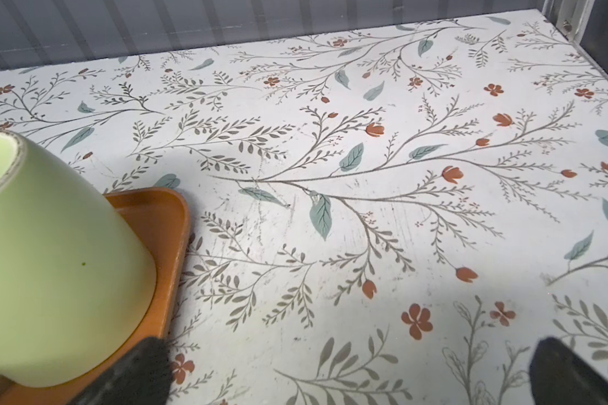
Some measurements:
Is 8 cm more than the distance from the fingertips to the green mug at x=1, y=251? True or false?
False.
